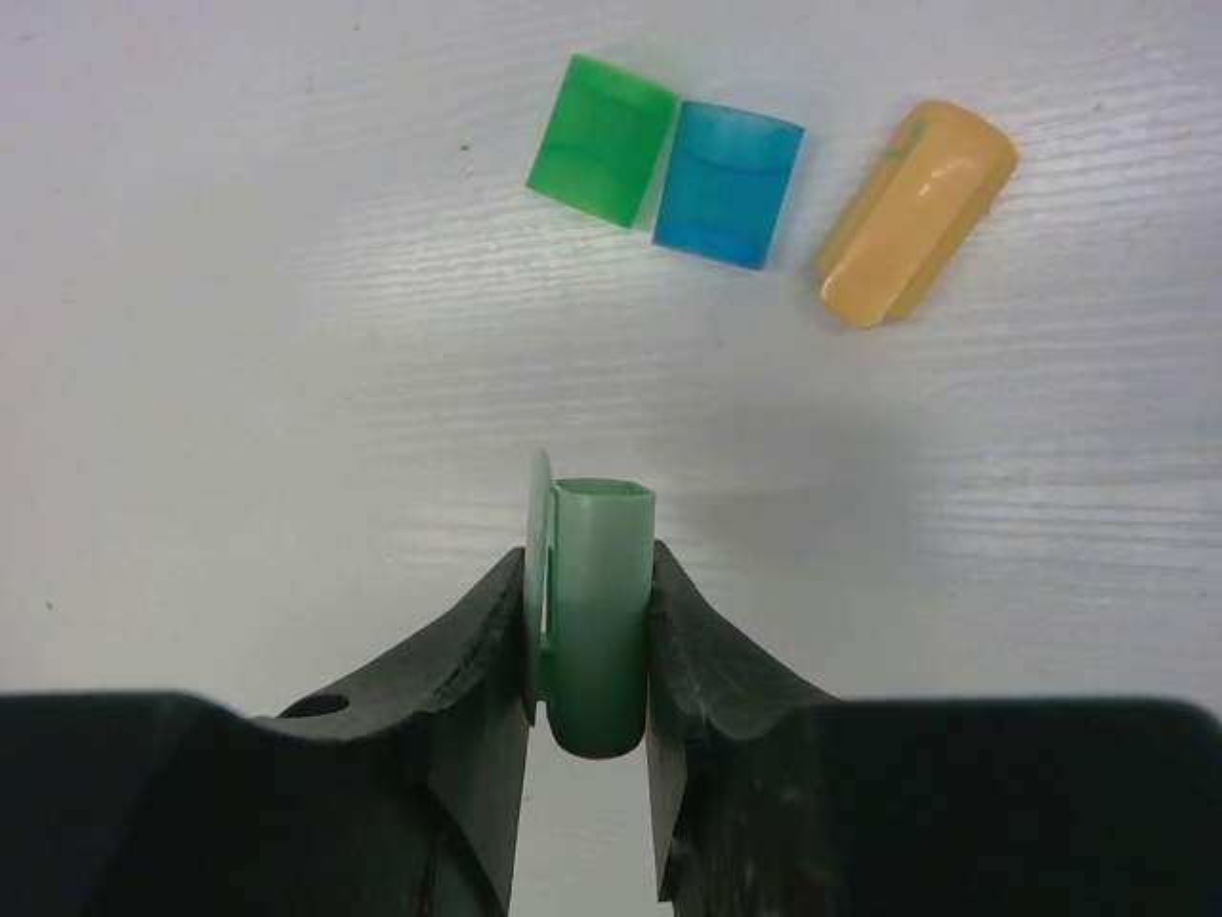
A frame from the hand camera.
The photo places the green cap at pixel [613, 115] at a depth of 16 centimetres.
